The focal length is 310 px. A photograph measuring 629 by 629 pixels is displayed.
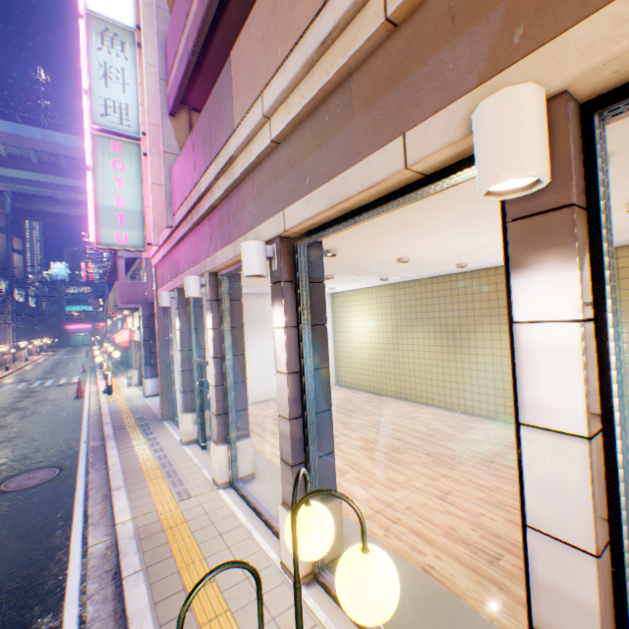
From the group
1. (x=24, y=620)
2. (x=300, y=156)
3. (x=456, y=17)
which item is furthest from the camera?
(x=24, y=620)

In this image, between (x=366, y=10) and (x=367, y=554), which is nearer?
(x=367, y=554)

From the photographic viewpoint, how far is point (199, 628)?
3.33m

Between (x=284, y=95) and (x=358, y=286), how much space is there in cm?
964

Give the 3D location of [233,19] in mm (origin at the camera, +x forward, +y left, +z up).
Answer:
(5648, 1456, 5304)

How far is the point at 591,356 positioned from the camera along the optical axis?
62.4 inches

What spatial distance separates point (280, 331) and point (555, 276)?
9.55ft

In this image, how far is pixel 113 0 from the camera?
31.7 feet

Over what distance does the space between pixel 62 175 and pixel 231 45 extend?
156 ft

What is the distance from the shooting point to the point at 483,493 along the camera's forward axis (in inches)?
216

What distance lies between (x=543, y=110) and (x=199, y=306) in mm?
8656

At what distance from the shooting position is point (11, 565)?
4.68 meters

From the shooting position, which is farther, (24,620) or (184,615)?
(24,620)

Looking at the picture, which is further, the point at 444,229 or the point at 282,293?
the point at 444,229

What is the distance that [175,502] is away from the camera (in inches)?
225

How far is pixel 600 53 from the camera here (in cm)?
140

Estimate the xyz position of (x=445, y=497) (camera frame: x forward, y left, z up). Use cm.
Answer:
(543, -226, -316)

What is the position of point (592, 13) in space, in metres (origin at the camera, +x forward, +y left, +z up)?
(1.43, -1.26, 1.37)

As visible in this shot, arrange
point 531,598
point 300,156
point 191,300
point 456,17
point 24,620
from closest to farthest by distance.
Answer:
point 531,598
point 456,17
point 300,156
point 24,620
point 191,300

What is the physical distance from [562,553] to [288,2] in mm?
4788

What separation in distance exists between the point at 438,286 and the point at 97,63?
12.4 m

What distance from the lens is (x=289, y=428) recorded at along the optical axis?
3.87m

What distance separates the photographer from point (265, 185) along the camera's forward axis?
13.4 feet
